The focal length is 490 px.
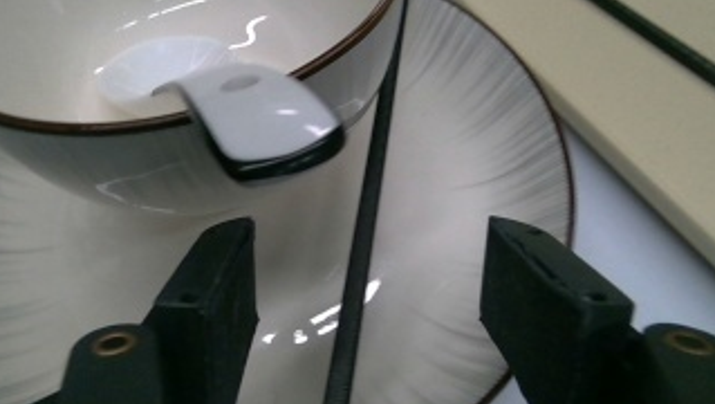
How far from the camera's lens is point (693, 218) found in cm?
14.9

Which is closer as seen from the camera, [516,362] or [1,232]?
[516,362]

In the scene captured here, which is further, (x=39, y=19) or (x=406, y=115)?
(x=406, y=115)

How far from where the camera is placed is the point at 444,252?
0.146m

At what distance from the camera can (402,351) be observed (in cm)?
12.8

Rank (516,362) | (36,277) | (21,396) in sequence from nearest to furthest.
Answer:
(516,362)
(21,396)
(36,277)

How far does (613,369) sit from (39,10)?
160mm

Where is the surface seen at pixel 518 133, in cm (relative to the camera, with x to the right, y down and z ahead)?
(4.8, -2.0, 15.2)

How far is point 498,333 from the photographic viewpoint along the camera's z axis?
3.76 inches

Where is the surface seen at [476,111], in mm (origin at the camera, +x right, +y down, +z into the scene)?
(39, -30, 165)

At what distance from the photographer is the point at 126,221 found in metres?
0.152

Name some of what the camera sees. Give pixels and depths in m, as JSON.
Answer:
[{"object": "white spoon", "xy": [261, 115], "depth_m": 0.068}]

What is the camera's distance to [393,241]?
0.487 ft

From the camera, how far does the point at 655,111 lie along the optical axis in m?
0.184

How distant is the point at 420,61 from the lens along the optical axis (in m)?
0.179

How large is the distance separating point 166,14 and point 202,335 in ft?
0.430

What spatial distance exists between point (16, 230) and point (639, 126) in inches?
8.28
